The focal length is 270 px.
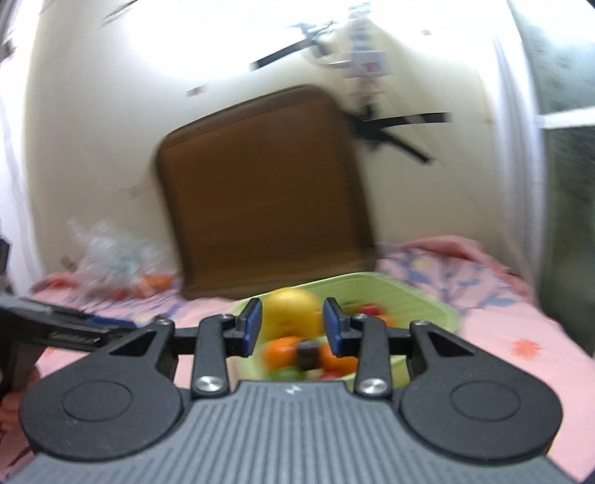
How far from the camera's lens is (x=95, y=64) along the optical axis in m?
0.48

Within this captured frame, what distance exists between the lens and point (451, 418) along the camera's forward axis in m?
0.04

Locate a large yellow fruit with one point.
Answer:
(292, 317)

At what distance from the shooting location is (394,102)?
0.41 meters

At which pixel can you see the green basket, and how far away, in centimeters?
(420,298), 23.2 centimeters

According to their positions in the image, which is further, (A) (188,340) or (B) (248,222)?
(B) (248,222)

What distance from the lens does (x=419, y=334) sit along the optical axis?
0.254ft

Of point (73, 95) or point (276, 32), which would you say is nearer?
point (276, 32)

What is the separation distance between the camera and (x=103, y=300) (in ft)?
1.55

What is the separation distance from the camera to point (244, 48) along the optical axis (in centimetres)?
42.8

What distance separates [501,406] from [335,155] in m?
0.43

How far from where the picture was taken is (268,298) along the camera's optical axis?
0.860 ft

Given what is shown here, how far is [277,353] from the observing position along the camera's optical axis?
21.5 cm

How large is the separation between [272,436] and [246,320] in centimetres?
6.5

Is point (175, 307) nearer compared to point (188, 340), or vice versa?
point (188, 340)

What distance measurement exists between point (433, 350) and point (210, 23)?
623 mm

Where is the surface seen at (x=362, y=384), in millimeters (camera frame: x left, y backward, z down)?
(-17, -58, 34)

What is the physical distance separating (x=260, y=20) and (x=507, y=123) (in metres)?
0.49

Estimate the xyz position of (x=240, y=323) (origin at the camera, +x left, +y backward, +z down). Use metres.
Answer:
(0.019, -0.101, 0.032)
